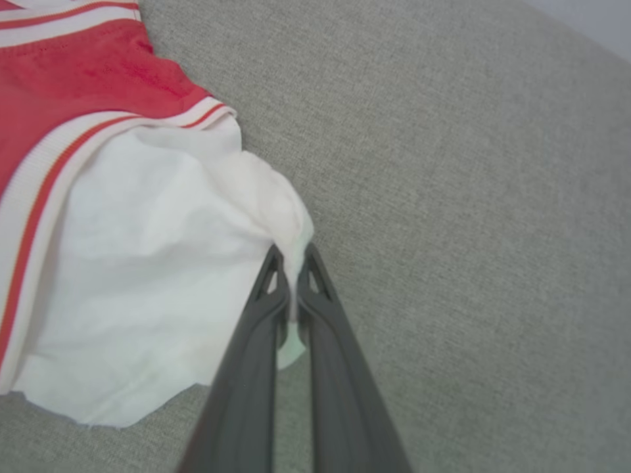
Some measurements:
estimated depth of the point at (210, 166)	13.0 centimetres
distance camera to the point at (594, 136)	21.5 centimetres
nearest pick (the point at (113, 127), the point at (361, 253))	The point at (113, 127)
